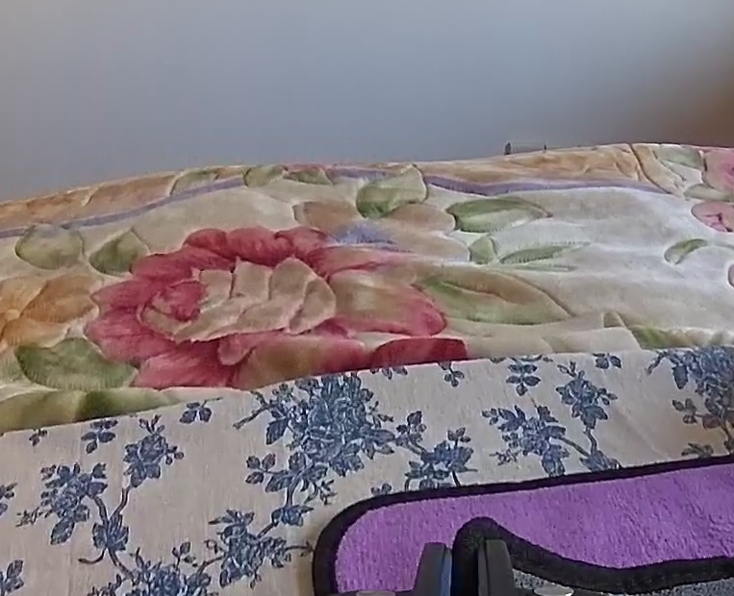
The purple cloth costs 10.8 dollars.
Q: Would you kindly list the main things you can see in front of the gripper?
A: A floral quilt, a blue-flowered cloth, a purple cloth with black edging, and a plain wall.
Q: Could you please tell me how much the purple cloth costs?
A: The purple cloth costs 10.8 dollars.
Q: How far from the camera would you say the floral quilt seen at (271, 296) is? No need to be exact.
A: 55 cm
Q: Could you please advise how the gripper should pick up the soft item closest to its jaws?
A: Pinch it gently by its dark edging and lift slowly so that it doesn't drag the fabric beneath.
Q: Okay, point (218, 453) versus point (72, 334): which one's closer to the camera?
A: Point (218, 453)
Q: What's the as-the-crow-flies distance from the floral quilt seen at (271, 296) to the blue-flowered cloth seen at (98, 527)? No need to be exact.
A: 28 cm
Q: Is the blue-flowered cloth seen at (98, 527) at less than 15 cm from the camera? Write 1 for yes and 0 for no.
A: 0
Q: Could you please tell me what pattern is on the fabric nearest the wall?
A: It has large red and orange flowers with green leaves on a cream background.
